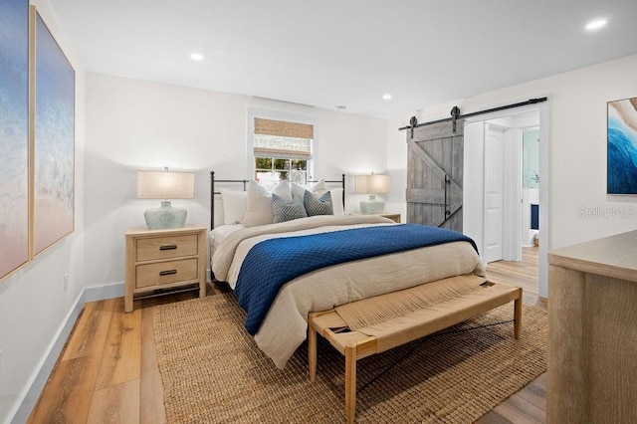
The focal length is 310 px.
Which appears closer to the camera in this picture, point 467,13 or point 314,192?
point 467,13

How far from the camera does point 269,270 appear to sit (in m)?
1.85

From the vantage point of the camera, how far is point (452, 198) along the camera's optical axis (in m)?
4.29

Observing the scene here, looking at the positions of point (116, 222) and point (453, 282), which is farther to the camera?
point (116, 222)

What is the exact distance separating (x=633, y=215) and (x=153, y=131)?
15.6 feet

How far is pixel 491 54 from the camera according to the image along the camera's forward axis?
2.72 meters

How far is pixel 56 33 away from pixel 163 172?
1.30 m

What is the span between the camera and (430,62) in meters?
2.91

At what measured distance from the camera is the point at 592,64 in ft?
9.52

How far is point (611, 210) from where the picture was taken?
2.85 m

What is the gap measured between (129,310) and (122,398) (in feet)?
4.34

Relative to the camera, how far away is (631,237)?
105 cm

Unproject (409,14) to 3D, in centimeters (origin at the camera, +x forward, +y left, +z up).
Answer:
(212, -63, 136)

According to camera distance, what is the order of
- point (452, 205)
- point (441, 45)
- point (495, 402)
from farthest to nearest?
point (452, 205) > point (441, 45) > point (495, 402)

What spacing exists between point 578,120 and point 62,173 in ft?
14.8

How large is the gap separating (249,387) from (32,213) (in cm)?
146

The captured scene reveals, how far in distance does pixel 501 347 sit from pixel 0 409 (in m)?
2.74

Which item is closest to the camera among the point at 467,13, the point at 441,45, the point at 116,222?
the point at 467,13

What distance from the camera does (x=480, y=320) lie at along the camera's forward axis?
8.43ft

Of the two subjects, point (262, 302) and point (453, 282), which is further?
point (453, 282)

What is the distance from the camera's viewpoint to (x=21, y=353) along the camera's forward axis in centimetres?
150

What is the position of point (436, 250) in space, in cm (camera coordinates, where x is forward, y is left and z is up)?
(234, -90, -29)

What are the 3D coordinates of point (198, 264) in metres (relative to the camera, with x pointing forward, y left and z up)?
(3.08, 1.21, -0.53)
